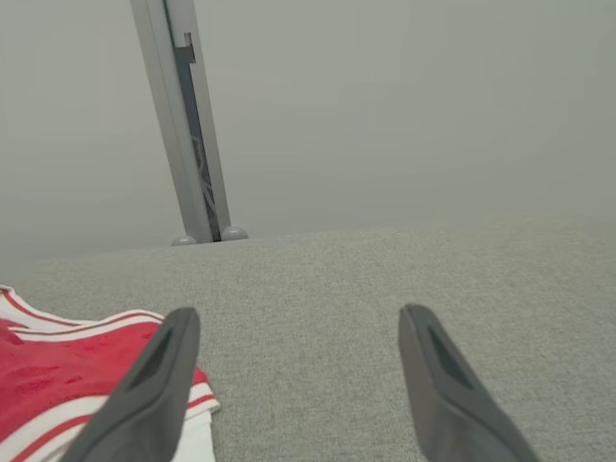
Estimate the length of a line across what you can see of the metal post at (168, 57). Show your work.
Actual size ≈ 7.4 cm
Edge pixels: (144, 62), (203, 50)
Size in the image = √((203 − 144)² + (62 − 50)²) = 60 px
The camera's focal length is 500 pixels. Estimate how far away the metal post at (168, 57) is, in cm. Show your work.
Depth = focal length × actual size ÷ size in the image = 500 × 7.4 ÷ 60 = 61.7 cm
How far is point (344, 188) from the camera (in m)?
0.72
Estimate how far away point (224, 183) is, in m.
0.71
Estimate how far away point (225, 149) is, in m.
0.69
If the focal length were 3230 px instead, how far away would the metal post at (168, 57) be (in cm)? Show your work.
Depth = focal length × actual size ÷ size in the image = 3230 × 7.4 ÷ 60 = 398.4 cm
